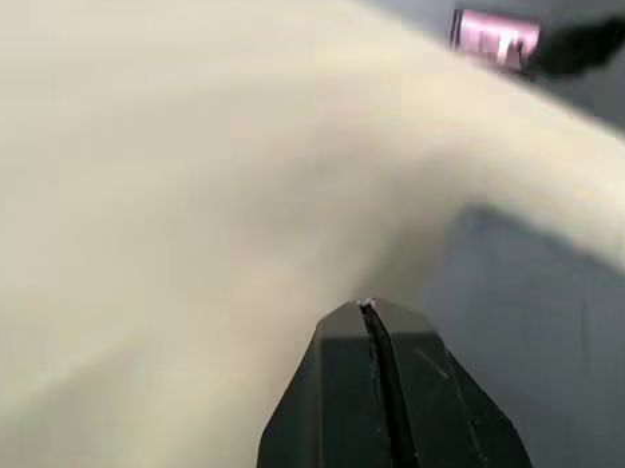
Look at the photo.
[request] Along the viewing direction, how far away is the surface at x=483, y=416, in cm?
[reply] 6.3 centimetres
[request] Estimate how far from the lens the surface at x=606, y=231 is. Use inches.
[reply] 17.1 inches
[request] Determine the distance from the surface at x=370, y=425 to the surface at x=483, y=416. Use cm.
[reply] 1.4 centimetres
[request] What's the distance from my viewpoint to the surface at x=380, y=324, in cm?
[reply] 7.8 centimetres
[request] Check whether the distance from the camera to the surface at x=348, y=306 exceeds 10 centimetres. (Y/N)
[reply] N
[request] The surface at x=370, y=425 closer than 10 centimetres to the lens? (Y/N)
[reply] Y
